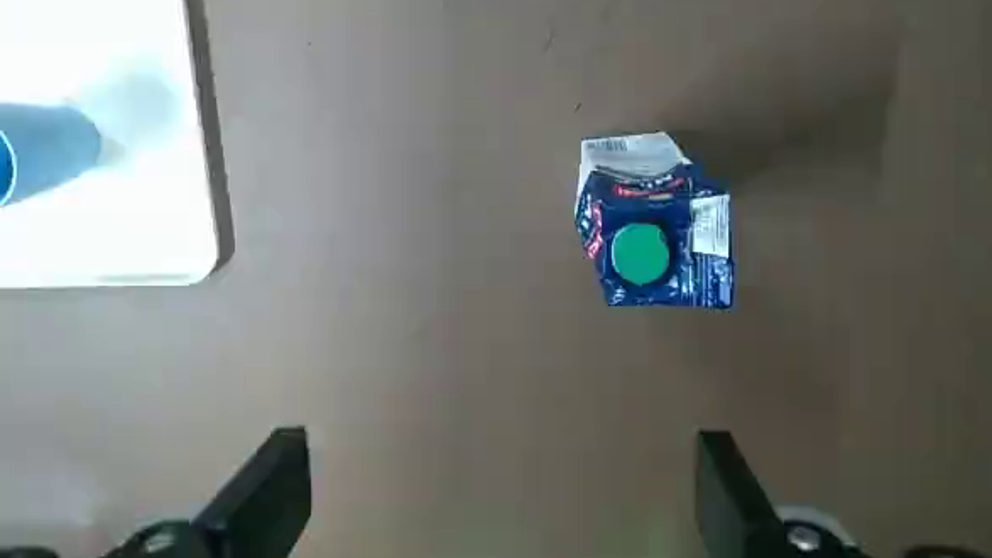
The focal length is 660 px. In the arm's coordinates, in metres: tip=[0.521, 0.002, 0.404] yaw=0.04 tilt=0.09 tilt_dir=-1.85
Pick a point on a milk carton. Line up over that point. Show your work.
Milk carton: pixel (654, 242)
Spot straight below the gripper: (548, 174)
Error right in the image ~ 0.064 m
Error up in the image ~ -0.010 m
Image right, in the arm's axes = (cos(yaw), sin(yaw)) = (cos(0.04), sin(0.04)) = (0.999, 0.040)
Image up, in the arm's axes = (-sin(yaw), cos(yaw)) = (-0.040, 0.999)
Move = error right * image right + error up * image up = 0.064 * (0.999, 0.040) + (-0.010) * (-0.040, 0.999) = (0.064, -0.007) m
New position = tip + move = (0.521, 0.002) + (0.064, -0.007) = (0.585, -0.005) m
Length of the move = sqrt(0.064**2 + (-0.007)**2) = 0.064 m
Lined up before moving (within 0.02 m)? 0.064 >= 0.02, so no
